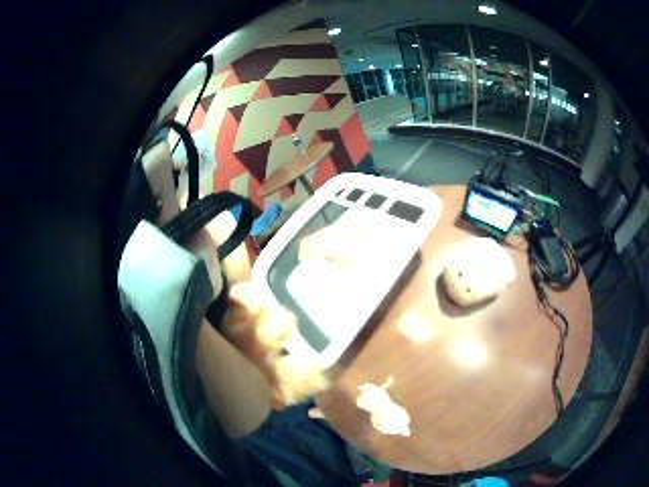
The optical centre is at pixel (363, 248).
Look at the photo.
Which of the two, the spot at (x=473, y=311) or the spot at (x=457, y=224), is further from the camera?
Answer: The spot at (x=457, y=224)
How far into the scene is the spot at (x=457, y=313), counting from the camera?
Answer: 244 mm
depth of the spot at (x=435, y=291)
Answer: 280 mm
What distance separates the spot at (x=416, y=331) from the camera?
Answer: 254 mm
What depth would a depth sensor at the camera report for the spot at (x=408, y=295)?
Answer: 294 mm
